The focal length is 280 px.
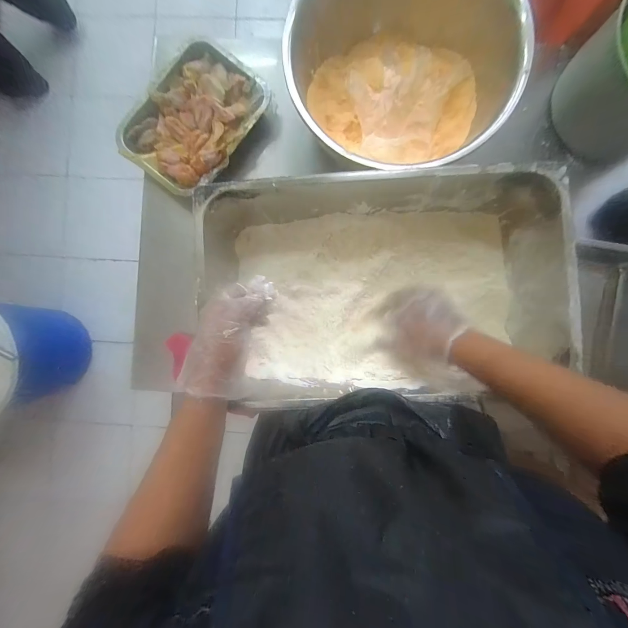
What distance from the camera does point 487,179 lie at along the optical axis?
1.349 ft

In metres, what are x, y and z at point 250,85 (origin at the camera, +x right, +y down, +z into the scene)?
(-0.114, -0.409, 0.509)

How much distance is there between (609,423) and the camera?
272mm

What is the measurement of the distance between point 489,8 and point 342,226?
415 millimetres

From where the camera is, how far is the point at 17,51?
1322mm

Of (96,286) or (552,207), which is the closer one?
(552,207)

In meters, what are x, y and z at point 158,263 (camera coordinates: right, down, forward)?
(-0.320, -0.103, 0.584)

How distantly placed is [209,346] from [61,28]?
2023 mm

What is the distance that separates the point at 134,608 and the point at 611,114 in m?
0.915

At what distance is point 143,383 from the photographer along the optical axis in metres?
0.594

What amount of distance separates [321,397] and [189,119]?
1.842 ft

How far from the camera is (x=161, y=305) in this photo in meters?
0.604

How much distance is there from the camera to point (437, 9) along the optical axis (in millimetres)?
496

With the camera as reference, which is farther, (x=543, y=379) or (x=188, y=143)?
(x=188, y=143)

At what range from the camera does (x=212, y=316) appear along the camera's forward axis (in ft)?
1.102

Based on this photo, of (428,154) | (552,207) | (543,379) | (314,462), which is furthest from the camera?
(428,154)

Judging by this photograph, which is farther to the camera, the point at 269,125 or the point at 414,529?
the point at 269,125

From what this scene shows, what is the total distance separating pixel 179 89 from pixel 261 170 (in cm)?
20.2

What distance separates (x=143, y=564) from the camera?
0.896 ft

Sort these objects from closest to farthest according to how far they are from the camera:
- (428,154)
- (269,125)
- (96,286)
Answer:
(428,154)
(269,125)
(96,286)

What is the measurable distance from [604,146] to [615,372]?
15.89 inches

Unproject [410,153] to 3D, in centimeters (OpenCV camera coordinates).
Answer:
(16.5, -27.5, 48.8)

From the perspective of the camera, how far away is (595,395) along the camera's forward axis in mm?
288
